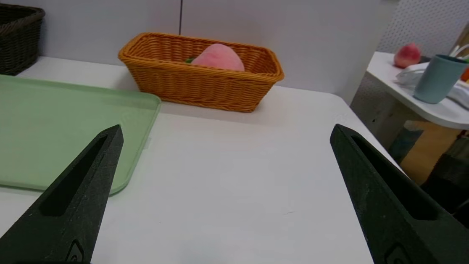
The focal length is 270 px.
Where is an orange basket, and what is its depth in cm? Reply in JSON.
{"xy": [208, 87], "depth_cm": 48.7}
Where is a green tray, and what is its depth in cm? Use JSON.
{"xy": [16, 125], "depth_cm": 40.3}
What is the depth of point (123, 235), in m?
0.275
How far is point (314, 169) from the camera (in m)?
0.402
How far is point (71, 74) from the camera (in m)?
0.590
